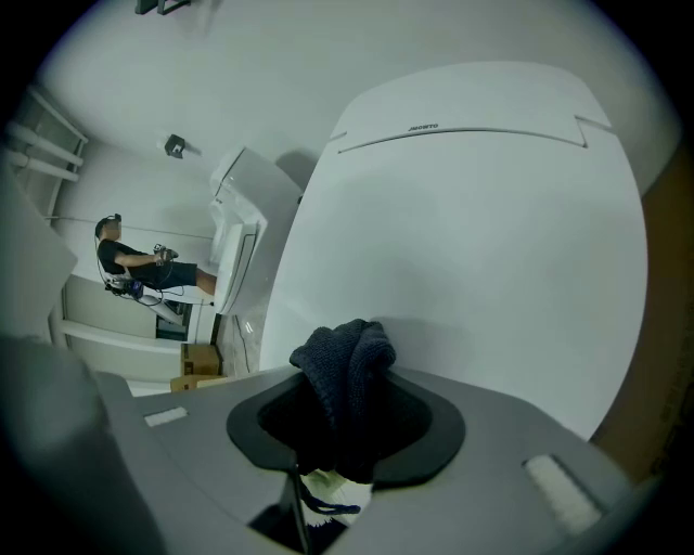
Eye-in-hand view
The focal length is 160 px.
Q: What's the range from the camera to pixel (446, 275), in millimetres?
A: 106mm.
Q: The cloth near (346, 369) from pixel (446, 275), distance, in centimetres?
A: 9.1cm.
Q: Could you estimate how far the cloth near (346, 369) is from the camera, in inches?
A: 3.4in.
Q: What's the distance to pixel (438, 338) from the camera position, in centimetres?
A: 10.1cm.
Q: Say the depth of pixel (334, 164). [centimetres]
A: 21.7cm.
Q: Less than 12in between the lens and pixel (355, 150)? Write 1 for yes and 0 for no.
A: 1
